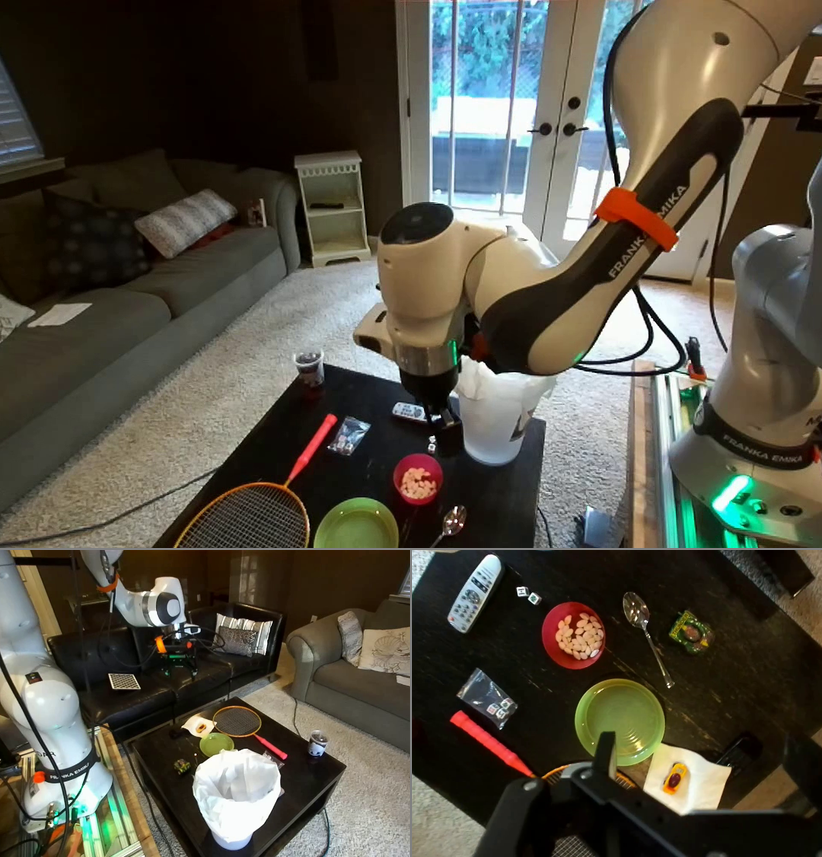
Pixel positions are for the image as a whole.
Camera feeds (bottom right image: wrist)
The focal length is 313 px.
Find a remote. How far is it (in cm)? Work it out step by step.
Pixel: (476, 592)
Opposite edges: (464, 585), (488, 599)
Apparent size = sqrt((488 - 464)^2 + (599 - 585)^2) = 28 px
Real size: about 5.3 cm
Distance = focal length * real size / apparent size = 313 * 5.3 / 28 = 59.2 cm
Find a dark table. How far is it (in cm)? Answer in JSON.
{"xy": [751, 665], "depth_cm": 60.4}
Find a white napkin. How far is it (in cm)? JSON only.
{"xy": [704, 782], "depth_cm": 68.1}
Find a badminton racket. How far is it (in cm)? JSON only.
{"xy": [491, 741], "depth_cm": 69.1}
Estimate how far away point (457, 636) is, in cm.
65.4
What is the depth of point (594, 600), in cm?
60.4
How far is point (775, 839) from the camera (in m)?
0.085
